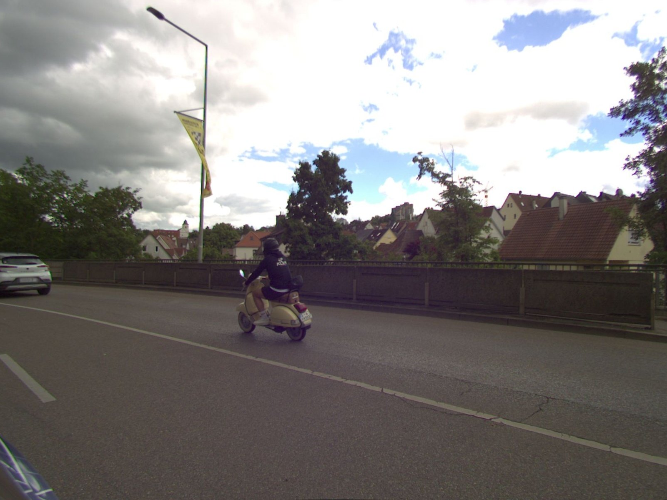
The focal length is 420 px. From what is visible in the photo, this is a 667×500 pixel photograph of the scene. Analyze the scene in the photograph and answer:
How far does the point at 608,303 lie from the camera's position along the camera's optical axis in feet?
23.9

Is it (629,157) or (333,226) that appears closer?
(629,157)

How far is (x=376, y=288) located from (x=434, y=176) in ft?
31.2

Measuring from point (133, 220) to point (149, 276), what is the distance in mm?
17722

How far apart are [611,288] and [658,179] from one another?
8.83 meters

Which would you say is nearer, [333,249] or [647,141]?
[647,141]

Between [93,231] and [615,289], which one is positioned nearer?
[615,289]

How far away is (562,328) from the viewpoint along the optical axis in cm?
731

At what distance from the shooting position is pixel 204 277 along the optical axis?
15.0 meters

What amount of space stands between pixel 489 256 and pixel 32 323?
1542 centimetres

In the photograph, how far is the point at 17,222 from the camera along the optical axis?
3345 cm

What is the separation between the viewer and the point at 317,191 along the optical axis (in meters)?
21.1

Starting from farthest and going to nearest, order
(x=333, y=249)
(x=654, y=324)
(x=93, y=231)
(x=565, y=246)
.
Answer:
(x=565, y=246)
(x=93, y=231)
(x=333, y=249)
(x=654, y=324)

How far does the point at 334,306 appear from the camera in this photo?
618 cm

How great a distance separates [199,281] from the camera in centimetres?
1522

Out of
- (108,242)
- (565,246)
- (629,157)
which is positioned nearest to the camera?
(629,157)

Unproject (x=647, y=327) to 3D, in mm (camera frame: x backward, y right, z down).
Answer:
(-7051, 5389, 1292)

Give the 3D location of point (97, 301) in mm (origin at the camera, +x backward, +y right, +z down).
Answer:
(-13849, -7775, 1630)

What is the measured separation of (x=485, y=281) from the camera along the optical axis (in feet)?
28.6

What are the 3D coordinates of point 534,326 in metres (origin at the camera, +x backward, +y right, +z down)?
(-7.65, 3.72, 1.38)

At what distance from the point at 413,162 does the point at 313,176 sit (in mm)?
5452

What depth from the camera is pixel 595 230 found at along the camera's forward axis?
34.7 metres

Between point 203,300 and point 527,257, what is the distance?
33.8m
